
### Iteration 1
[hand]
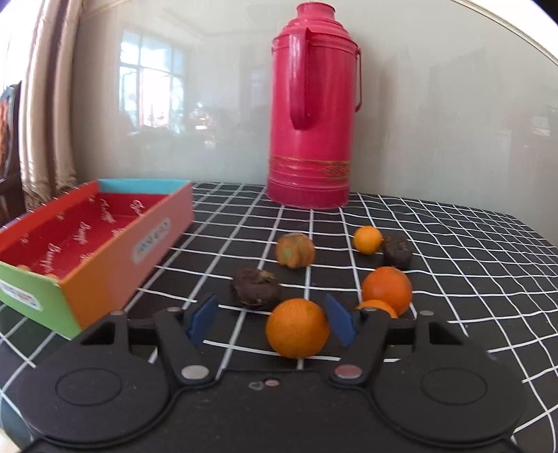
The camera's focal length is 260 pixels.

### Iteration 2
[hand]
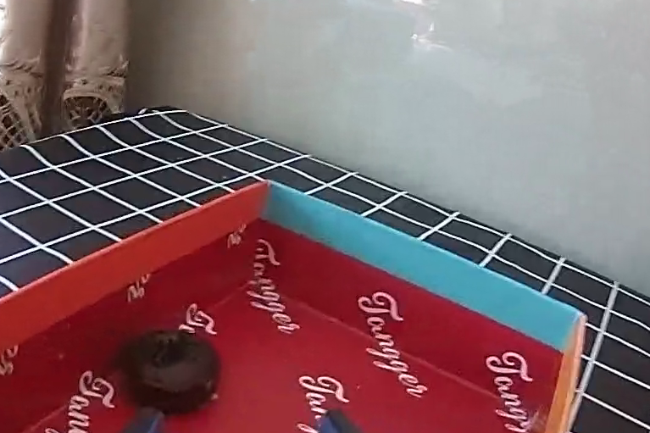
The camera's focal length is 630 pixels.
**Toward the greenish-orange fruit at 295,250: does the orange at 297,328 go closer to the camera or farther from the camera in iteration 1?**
farther

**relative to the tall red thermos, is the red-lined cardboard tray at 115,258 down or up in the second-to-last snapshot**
down

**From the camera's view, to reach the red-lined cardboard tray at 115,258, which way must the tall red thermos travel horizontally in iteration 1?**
left

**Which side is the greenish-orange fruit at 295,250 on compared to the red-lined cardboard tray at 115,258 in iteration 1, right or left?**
right

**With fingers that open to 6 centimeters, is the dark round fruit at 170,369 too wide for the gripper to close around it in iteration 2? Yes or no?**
no

